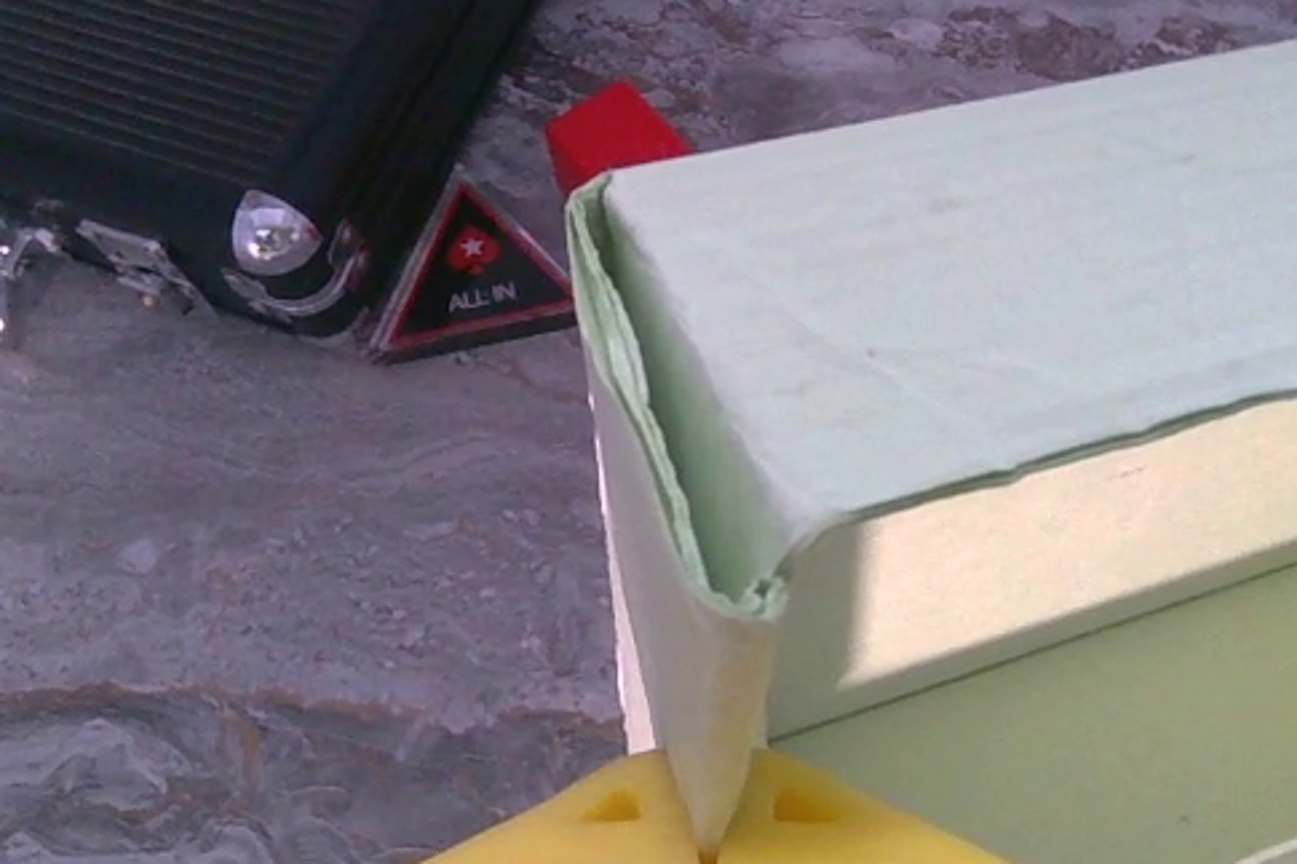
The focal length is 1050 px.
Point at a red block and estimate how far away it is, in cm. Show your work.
Location: (611, 132)
Edges: (551, 152), (662, 115)
Size in pixels = √((662 - 551)² + (152 - 115)²) = 117 px
Real size ≈ 3.4 cm
Depth = focal length × real size / size in pixels = 1050 × 3.4 / 117 = 30.5 cm
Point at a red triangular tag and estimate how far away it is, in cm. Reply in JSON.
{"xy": [480, 284], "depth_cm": 31.3}
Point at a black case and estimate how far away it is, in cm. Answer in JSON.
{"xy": [129, 12], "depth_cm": 28.3}
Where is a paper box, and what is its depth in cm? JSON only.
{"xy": [985, 386], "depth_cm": 6.6}
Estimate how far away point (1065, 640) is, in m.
0.16
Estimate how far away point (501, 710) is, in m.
0.27
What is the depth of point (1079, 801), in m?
0.15
